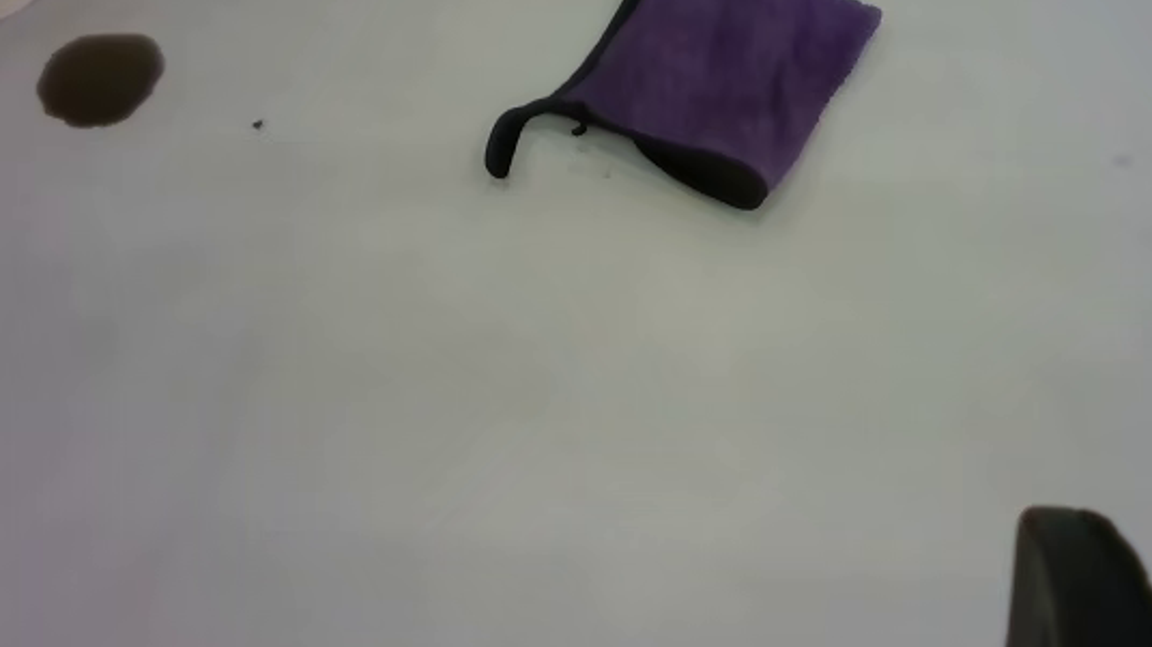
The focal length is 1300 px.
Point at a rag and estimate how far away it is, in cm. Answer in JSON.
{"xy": [731, 69], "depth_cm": 57.4}
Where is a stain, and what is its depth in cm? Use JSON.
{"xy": [99, 76], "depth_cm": 56.9}
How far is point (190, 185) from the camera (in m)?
0.544
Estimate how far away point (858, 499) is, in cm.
48.6
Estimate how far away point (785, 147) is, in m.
0.556
